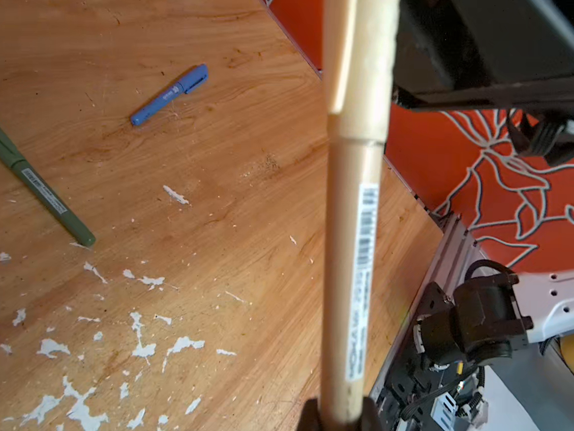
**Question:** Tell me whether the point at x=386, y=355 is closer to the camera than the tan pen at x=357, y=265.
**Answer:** no

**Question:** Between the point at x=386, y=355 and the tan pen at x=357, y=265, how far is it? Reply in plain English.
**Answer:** Straight line: 39.5cm.

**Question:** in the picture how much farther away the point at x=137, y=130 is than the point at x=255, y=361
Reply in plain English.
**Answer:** That's about 5.6cm.

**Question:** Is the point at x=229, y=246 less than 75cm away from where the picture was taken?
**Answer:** yes

